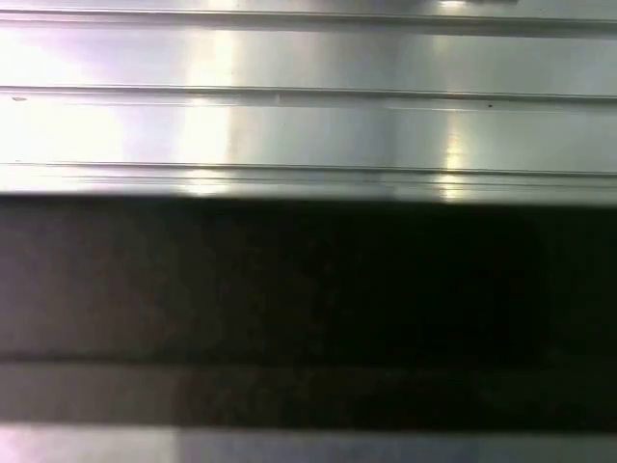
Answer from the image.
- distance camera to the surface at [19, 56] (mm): 198
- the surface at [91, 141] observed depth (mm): 198
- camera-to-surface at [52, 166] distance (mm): 198
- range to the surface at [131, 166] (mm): 197
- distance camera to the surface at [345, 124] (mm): 199
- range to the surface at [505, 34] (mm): 198
